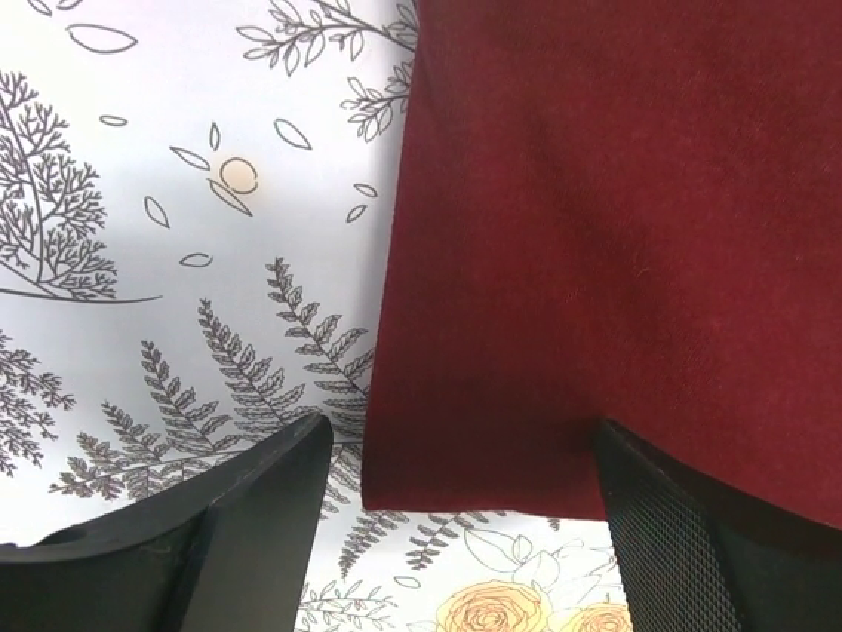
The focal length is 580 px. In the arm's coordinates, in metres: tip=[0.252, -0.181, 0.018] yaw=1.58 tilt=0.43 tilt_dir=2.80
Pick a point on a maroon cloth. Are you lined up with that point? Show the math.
Maroon cloth: pixel (673, 206)
Where the gripper would land: (457, 431)
Error right in the image ≈ 0.045 m
Error up in the image ≈ 0.058 m
Image right, in the arm's axes = (cos(yaw), sin(yaw)) = (cos(1.58), sin(1.58)) = (-0.009, 1.000)
Image up, in the arm's axes = (-sin(yaw), cos(yaw)) = (-1.000, -0.009)
Move = error right × image right + error up × image up = 0.045 × (-0.009, 1.000) + 0.058 × (-1.000, -0.009) = (-0.058, 0.044) m
New position = tip + move = (0.252, -0.181) + (-0.058, 0.044) = (0.194, -0.137) m
Distance to move = √((-0.058)² + 0.044²) = 0.073 m
Lined up (within 0.02 m)? 0.073 ≥ 0.02, so no
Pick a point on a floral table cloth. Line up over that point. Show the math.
Floral table cloth: pixel (199, 152)
Where the gripper would land: (457, 431)
Error right in the image ≈ -0.051 m
Error up in the image ≈ 0.068 m
Image right, in the arm's axes = (cos(yaw), sin(yaw)) = (cos(1.58), sin(1.58)) = (-0.009, 1.000)
Image up, in the arm's axes = (-sin(yaw), cos(yaw)) = (-1.000, -0.009)
Move = error right × image right + error up × image up = -0.051 × (-0.009, 1.000) + 0.068 × (-1.000, -0.009) = (-0.068, -0.052) m
New position = tip + move = (0.252, -0.181) + (-0.068, -0.052) = (0.184, -0.233) m
Distance to move = √((-0.068)² + (-0.052)²) = 0.086 m
Already lined up (within 0.02 m)? 0.086 ≥ 0.02, so no
